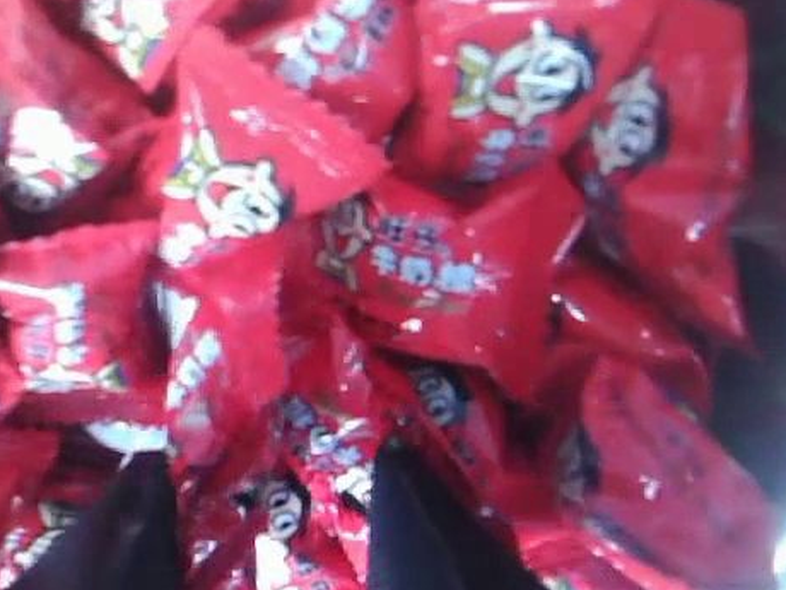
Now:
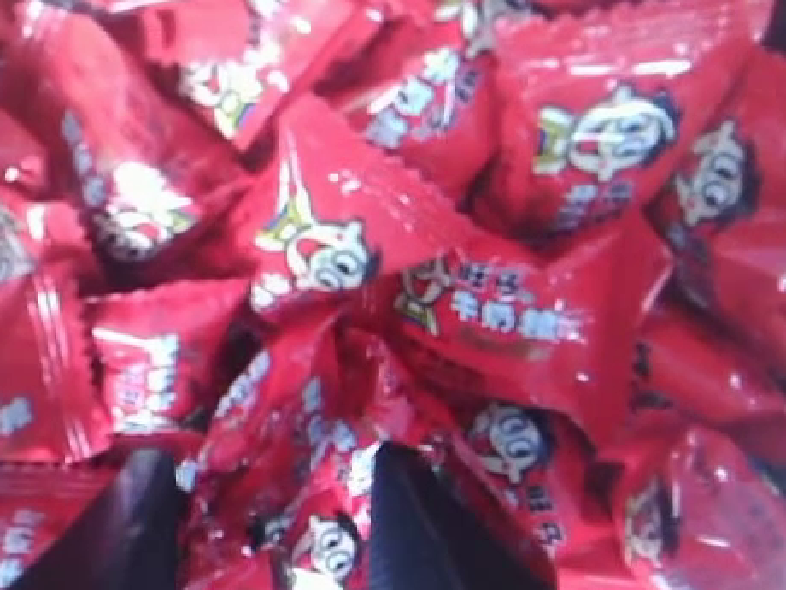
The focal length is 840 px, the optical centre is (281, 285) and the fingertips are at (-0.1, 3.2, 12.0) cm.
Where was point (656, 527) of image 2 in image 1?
[578, 466]
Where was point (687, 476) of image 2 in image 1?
[603, 411]
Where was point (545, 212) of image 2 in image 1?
[463, 160]
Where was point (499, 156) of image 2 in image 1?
[417, 99]
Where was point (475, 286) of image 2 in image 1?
[394, 240]
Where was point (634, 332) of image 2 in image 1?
[549, 285]
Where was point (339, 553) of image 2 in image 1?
[285, 512]
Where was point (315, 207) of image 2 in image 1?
[221, 148]
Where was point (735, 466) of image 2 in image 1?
[651, 397]
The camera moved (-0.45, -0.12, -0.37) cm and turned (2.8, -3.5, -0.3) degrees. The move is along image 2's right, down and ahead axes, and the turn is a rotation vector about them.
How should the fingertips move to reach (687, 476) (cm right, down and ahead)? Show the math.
In image 1: (603, 411)
Lens distortion: small
Without the rotation = (603, 411) rotated by (-2.8, 3.5, 0.3) degrees = (666, 459)
Parallax in x = 666 − 687 = -21 px
Pixels from centre = 666 − 281 = 385 px
Depth = (focal length × move right − pixels from centre × move ahead) / parallax = (840 × (-0.45) − 385 × (-0.37)) / (-21) = (-378 − (-142.45)) / (-21) = -235.55 / (-21) = 11.2 cm
Right of the camera = (x − centre x) × depth / focal length = (687 − 281) × 11.2 / 840 = 5.4 cm
Down from the camera = (y − centre y) × depth / focal length = (476 − 285) × 11.2 / 840 = 2.5 cm
From the fingertips = (right, down, depth) − fingertips = (5.4, 2.5, 11.2) − (-0.1, 3.2, 12.0) = (5.5, -0.7, -0.8) cm
If I closed now, would that point be between the fingertips? no
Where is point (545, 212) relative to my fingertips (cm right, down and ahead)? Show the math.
In image 1: (463, 160)
Lens distortion: small
Without the rotation = (463, 160) rotated by (-2.8, 3.5, 0.3) degrees = (517, 201)
Parallax in x = 517 − 545 = -28 px
Pixels from centre = 517 − 281 = 236 px
Depth = (focal length × move right − pixels from centre × move ahead) / parallax = (840 × (-0.45) − 236 × (-0.37)) / (-28) = (-378 − (-87.32)) / (-28) = -290.68 / (-28) = 10.4 cm
Right of the camera = (x − centre x) × depth / focal length = (545 − 281) × 10.4 / 840 = 3.3 cm
Down from the camera = (y − centre y) × depth / focal length = (212 − 285) × 10.4 / 840 = -0.9 cm
From the fingertips = (right, down, depth) − fingertips = (3.3, -0.9, 10.4) − (-0.1, 3.2, 12.0) = (3.4, -4.1, -1.6) cm
If I closed now, would that point be between the fingertips? no
